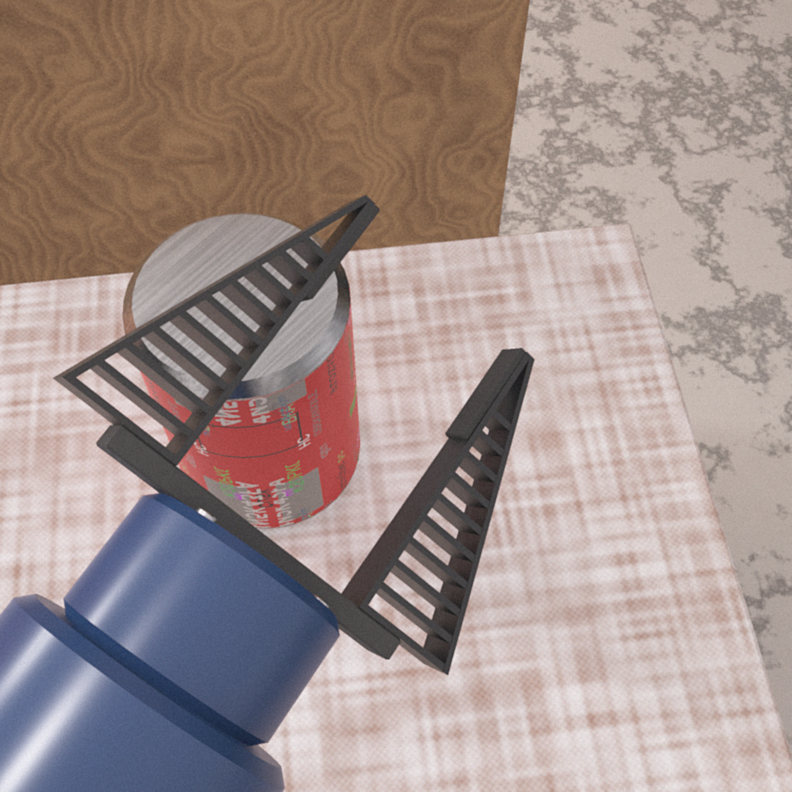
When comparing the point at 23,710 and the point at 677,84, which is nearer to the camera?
the point at 23,710

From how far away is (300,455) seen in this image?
360 millimetres

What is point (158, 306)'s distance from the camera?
12.97 inches

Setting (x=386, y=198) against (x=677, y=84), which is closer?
(x=386, y=198)

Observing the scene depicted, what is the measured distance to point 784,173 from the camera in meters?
1.318

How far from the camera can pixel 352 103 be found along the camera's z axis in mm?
749

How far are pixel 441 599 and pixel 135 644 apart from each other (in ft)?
0.266

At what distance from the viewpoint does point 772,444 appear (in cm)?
112.4

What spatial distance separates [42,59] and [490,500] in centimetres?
55.0

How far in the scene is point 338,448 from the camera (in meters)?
0.380

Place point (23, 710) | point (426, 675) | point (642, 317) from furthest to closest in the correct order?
point (642, 317), point (426, 675), point (23, 710)

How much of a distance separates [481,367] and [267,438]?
13.5 cm

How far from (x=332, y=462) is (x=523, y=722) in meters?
0.117

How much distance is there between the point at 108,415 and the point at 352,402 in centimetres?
16.0

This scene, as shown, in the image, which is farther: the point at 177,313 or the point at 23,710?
the point at 177,313

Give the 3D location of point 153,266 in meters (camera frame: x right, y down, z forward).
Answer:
(-0.079, -0.042, 0.337)

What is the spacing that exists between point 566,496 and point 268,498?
0.121 m

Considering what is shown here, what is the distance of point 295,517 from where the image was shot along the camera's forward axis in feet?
1.315

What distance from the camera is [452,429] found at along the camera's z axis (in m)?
0.267

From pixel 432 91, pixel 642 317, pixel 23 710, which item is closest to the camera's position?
pixel 23 710

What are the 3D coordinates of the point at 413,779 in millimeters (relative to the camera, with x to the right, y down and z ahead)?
(6, 135, 362)

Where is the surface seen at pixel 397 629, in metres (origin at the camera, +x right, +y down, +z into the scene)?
(0.000, 0.057, 0.251)

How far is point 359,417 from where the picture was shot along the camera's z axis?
0.435 meters
